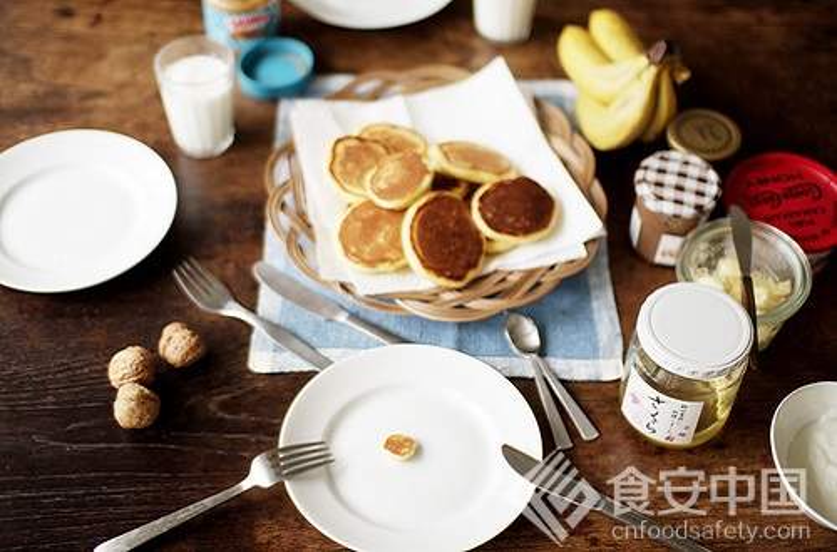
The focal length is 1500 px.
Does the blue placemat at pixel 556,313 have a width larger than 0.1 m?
yes
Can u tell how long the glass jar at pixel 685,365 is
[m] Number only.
0.12
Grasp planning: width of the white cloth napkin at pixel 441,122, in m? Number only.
0.24
